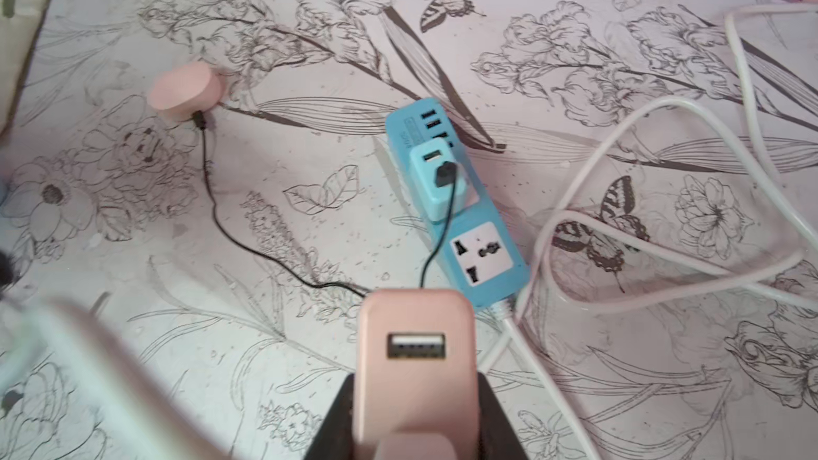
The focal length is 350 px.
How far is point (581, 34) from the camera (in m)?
0.344
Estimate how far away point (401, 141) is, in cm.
27.9
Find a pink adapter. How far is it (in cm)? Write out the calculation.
Location: (416, 321)
Opposite edges: (355, 397), (478, 396)
Apparent size = sqrt((478 - 355)^2 + (397 - 396)^2) = 123 px
Actual size: about 2.5 cm
Distance = focal length * actual size / apparent size = 350 * 2.5 / 123 = 7.1 cm
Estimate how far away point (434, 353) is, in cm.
7.4
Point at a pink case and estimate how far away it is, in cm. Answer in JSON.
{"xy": [184, 93], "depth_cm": 31.3}
